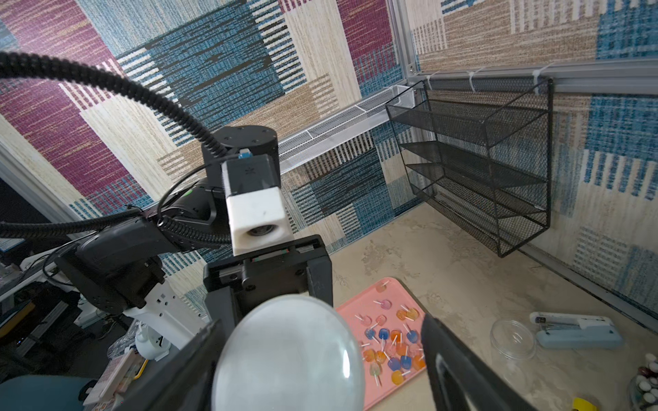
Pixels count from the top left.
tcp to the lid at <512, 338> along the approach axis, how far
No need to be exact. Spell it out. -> Sixteen centimetres.
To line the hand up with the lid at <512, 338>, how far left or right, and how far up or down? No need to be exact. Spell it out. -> Twenty-eight centimetres to the right; twenty-four centimetres down.
